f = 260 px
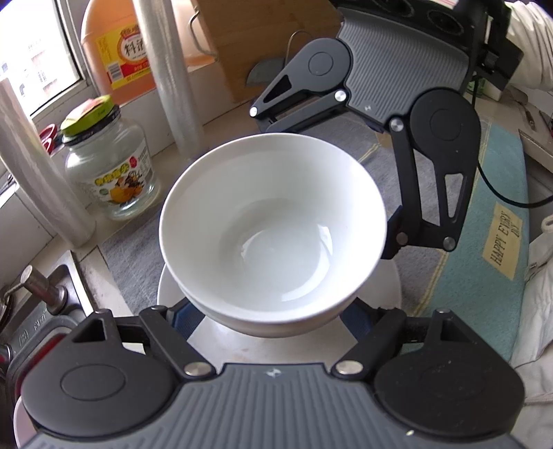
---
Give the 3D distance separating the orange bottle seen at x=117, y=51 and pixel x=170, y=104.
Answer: 13.3 cm
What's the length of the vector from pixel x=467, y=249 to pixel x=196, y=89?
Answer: 46.9 cm
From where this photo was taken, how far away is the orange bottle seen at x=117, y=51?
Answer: 25.4 cm
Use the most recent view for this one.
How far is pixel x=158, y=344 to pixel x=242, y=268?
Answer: 8.0 cm
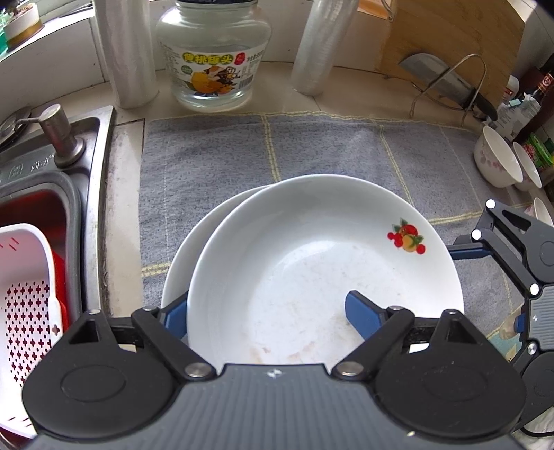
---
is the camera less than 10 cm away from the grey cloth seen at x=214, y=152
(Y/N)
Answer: N
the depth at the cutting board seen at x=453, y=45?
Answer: 23.3 cm
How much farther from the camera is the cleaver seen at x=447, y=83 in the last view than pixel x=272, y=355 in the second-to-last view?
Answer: 9.4 cm
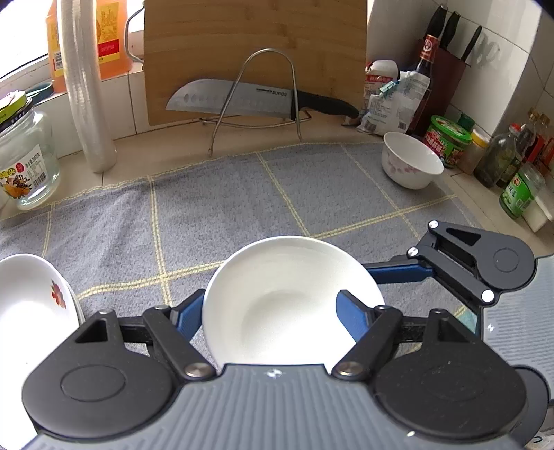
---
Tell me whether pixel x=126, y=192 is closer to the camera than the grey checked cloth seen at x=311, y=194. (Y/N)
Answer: Y
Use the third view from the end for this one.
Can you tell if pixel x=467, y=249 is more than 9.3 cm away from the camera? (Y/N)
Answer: Y
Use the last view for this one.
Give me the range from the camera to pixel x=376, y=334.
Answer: 7.9 cm
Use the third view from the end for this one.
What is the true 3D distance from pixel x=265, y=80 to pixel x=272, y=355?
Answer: 39.4 cm
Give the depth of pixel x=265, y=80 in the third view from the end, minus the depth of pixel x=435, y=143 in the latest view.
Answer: -6.7 cm
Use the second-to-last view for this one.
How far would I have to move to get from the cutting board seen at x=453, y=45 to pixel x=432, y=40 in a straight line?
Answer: 5.3 cm
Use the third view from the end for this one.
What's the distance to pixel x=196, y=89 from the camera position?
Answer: 38.9 cm
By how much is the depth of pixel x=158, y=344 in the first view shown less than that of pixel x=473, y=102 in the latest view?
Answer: 35.4 cm
